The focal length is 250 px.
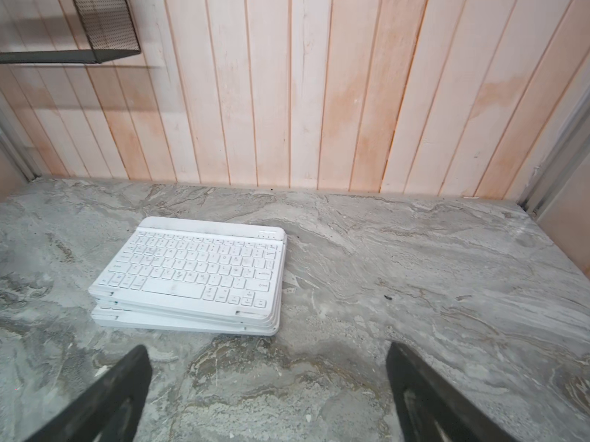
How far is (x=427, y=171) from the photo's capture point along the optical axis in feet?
1.756

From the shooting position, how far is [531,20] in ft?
1.290

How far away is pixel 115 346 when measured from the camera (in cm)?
30.0

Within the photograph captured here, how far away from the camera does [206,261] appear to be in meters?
0.370

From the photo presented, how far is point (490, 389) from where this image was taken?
284 millimetres

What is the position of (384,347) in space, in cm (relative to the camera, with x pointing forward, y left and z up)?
(31.1, -10.5, -14.2)

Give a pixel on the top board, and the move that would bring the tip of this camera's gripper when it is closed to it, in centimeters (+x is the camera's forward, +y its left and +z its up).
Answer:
(188,275), offset (25.4, 14.8, -2.5)

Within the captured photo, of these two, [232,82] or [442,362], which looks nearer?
[442,362]

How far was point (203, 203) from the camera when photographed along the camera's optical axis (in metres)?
0.526

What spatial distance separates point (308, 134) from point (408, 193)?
0.249m

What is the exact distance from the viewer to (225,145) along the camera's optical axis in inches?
21.29

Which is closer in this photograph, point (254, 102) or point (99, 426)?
point (99, 426)

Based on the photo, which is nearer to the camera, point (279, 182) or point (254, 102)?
point (254, 102)

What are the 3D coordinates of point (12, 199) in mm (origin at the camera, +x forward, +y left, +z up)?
(534, 686, 50)

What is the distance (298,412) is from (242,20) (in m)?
0.538

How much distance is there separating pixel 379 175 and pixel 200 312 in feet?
1.440

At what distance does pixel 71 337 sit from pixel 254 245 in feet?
0.892

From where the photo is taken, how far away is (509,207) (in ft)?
1.698
